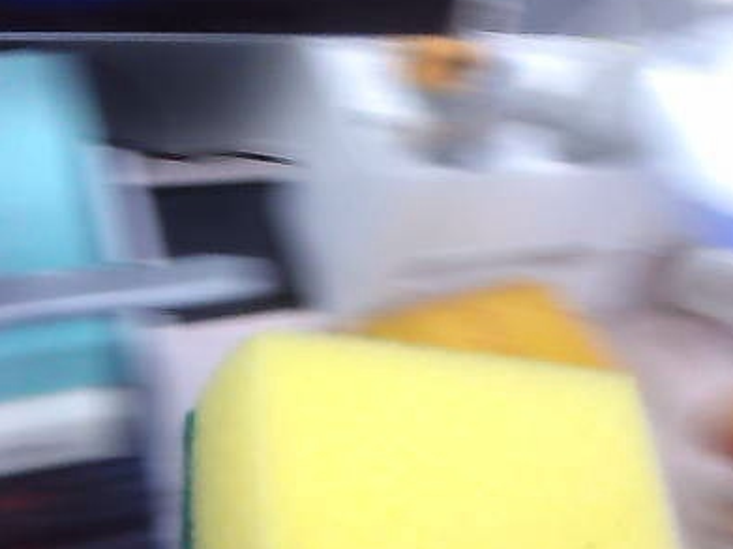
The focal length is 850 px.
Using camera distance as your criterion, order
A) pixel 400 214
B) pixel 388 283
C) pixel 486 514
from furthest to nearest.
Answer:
1. pixel 388 283
2. pixel 400 214
3. pixel 486 514

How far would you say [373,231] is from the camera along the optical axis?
0.398 metres

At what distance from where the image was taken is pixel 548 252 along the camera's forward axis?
1.477ft

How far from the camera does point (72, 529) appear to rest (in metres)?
0.322

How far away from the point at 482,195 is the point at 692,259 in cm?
16.1

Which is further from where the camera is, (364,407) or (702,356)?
(702,356)

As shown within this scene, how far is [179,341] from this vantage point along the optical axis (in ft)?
1.445

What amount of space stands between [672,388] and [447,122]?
22.4 centimetres

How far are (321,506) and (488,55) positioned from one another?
0.284 metres

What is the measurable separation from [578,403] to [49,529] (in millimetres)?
252

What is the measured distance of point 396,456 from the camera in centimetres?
11.1

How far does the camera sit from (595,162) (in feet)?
1.353

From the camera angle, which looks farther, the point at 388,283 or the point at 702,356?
the point at 702,356

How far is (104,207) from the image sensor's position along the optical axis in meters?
0.355

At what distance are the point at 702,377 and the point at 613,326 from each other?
2.34 inches

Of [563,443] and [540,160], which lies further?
[540,160]

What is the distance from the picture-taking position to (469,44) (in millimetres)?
354

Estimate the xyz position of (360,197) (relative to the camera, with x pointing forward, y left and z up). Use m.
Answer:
(0.397, 0.002, 0.036)

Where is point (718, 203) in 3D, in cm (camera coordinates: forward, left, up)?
(18.6, -7.9, 1.6)

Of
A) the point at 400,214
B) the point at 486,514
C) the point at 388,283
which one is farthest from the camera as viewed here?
the point at 388,283

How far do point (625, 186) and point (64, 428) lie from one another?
0.932 ft

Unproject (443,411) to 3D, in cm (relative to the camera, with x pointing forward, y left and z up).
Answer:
(11.7, -1.1, -1.9)

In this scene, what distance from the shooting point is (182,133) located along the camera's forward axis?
517mm
